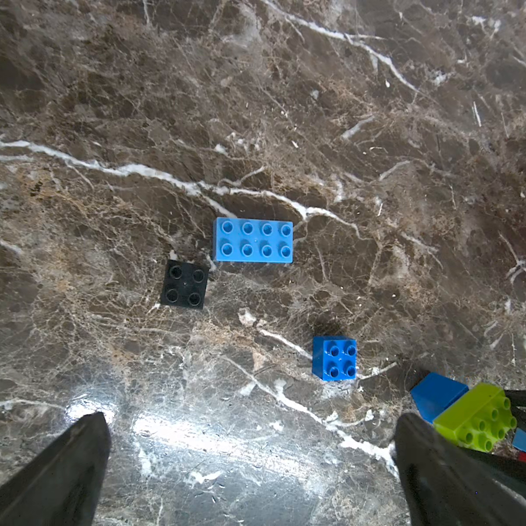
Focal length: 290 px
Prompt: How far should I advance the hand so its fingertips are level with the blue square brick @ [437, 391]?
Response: Looks like 5 inches.

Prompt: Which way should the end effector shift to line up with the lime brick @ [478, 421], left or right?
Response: Confirmed: right.

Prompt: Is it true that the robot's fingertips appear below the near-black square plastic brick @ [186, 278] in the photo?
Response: Yes.

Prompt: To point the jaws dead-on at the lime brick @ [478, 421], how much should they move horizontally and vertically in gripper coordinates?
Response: Go 7 inches to the right and 5 inches down.

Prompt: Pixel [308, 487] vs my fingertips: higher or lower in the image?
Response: In the image, pixel [308, 487] appears lower than the fingertips.

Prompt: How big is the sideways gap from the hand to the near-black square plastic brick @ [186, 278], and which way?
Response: From here, 2 inches to the left.

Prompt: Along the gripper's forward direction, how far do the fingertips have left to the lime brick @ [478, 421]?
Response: I'd say 4 inches.

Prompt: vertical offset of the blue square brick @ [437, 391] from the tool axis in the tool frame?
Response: You'd move 5 inches down.

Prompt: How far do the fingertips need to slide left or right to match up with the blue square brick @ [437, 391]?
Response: Maybe 7 inches to the right.

